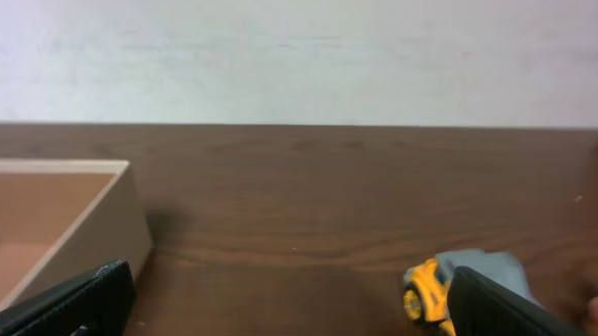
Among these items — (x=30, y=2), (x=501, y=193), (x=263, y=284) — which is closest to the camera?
(x=263, y=284)

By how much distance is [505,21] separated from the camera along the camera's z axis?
0.506m

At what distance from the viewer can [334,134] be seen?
22.62 inches

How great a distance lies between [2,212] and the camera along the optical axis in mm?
316

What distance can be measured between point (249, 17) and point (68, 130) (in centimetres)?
38.7

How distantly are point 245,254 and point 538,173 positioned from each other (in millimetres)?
424

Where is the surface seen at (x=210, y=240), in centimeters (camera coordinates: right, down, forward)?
(-9.4, 7.7, 34.9)

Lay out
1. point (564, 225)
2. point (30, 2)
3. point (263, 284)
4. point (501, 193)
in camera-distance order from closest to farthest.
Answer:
point (263, 284) → point (564, 225) → point (501, 193) → point (30, 2)

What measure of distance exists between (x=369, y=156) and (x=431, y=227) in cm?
16.4

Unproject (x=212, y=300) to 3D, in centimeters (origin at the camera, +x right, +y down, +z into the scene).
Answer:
(-7.6, 11.6, 28.6)

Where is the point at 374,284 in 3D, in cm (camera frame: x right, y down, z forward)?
(6.9, 10.7, 30.5)

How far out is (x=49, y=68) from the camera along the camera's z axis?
55.6cm

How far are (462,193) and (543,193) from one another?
0.341ft

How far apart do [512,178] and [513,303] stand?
46.4 centimetres

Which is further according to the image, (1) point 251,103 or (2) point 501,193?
(1) point 251,103

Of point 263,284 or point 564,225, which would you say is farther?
point 564,225

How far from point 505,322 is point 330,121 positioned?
0.534 meters

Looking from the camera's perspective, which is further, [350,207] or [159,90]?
[159,90]

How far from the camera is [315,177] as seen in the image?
0.459 meters

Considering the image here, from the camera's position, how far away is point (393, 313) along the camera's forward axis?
280mm

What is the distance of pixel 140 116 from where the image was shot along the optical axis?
0.598 m

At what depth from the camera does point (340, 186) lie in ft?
1.445

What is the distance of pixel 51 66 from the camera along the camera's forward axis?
554 mm
